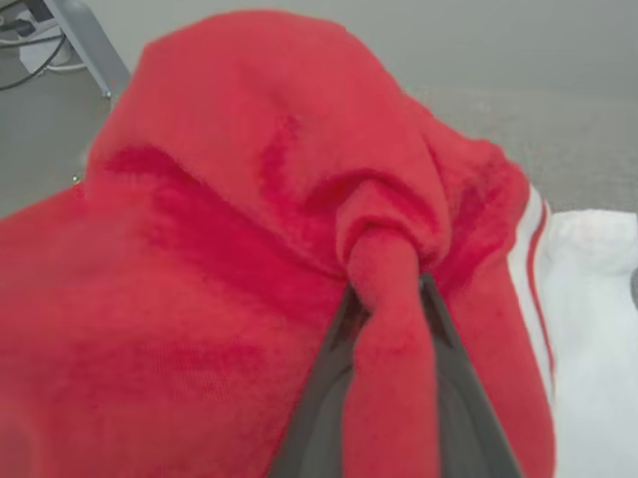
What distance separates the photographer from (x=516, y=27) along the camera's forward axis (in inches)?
18.55

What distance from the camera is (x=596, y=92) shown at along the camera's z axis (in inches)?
19.24

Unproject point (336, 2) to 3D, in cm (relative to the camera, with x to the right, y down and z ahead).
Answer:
(2.2, -28.1, 53.5)

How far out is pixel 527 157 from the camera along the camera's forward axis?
0.218 m

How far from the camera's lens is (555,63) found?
0.484 m

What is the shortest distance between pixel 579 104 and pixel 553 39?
28.7cm

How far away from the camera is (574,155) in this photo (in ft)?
0.703

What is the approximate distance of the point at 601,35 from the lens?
439mm

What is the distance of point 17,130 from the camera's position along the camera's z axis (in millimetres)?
1034

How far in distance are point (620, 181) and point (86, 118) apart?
1046 millimetres

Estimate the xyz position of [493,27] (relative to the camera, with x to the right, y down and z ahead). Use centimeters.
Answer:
(19.8, -24.3, 48.2)

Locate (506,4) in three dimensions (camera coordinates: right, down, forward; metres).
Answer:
(0.202, -0.257, 0.456)

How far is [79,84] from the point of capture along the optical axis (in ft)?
3.570

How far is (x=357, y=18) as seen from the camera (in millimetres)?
540
